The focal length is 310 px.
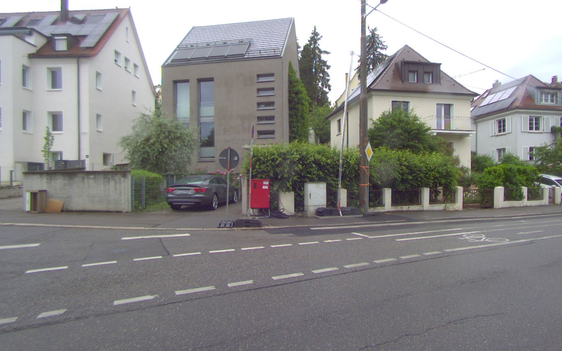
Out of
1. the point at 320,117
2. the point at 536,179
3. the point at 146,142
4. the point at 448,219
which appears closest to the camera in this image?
the point at 448,219

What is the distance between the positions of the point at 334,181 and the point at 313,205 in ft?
5.51

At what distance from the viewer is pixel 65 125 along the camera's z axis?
22384 millimetres

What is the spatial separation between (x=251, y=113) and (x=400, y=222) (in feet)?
37.5

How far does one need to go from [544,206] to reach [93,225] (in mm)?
21131

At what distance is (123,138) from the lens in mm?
15502

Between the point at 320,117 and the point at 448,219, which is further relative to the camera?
the point at 320,117

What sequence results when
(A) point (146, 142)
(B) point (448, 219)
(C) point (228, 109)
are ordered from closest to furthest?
1. (B) point (448, 219)
2. (A) point (146, 142)
3. (C) point (228, 109)

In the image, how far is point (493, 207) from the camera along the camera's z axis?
15759 millimetres

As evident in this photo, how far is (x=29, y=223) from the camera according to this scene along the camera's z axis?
340 inches

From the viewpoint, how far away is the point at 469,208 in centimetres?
1547

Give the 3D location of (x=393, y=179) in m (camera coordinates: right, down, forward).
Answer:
(5.04, 0.18, 13.65)

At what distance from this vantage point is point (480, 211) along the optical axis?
46.1 ft

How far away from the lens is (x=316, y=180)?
11.4 m

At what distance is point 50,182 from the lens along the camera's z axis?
39.2ft

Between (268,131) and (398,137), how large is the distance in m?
7.81

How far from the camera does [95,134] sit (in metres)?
23.2

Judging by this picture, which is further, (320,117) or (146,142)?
(320,117)

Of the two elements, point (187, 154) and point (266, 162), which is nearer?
point (266, 162)

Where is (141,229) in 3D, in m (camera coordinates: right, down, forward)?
(-3.63, 1.34, 8.08)

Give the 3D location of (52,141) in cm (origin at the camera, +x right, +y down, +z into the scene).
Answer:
(-1621, -229, 2239)

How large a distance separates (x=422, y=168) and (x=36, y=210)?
52.9 ft

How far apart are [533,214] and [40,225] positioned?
718 inches
